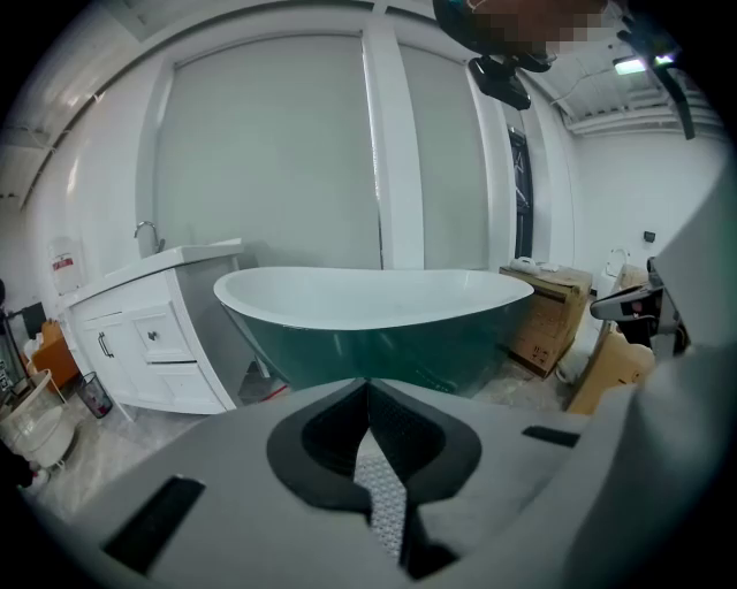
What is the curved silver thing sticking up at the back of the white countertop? It is a faucet.
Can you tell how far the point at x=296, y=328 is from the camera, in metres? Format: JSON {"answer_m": 0.242}
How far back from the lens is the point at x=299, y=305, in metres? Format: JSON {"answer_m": 0.771}
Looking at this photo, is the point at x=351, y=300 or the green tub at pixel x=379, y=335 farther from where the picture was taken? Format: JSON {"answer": "point at x=351, y=300"}
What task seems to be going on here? Unclear, perhaps something at the bathtub
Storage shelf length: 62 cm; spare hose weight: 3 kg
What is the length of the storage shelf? 62 cm
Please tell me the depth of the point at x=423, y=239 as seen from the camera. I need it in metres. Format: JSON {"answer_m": 1.015}
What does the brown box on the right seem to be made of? Cardboard
